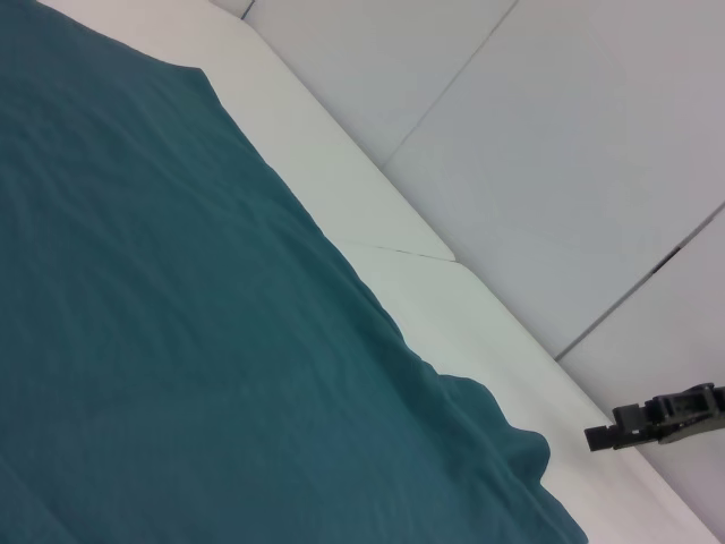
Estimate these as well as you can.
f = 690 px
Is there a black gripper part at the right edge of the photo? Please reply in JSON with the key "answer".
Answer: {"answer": "yes"}
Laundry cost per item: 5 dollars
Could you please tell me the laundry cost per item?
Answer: The laundry cost is 5 dollars per item.
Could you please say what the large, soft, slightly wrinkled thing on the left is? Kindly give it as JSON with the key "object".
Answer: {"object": "cloth"}
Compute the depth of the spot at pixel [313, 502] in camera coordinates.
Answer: 363 mm
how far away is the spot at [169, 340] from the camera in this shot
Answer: 384 mm
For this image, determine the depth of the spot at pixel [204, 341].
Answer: 405 mm
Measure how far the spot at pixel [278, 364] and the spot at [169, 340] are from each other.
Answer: 79 mm
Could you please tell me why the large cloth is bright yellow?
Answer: It's actually dark teal, not yellow.
